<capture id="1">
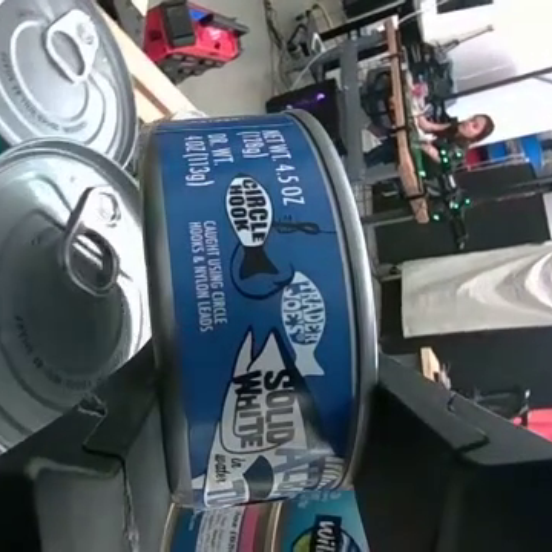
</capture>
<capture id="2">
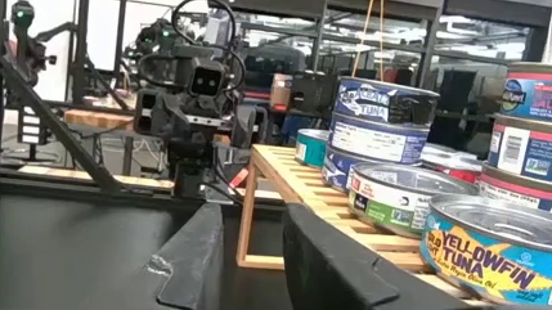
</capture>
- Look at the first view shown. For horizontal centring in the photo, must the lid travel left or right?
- Right.
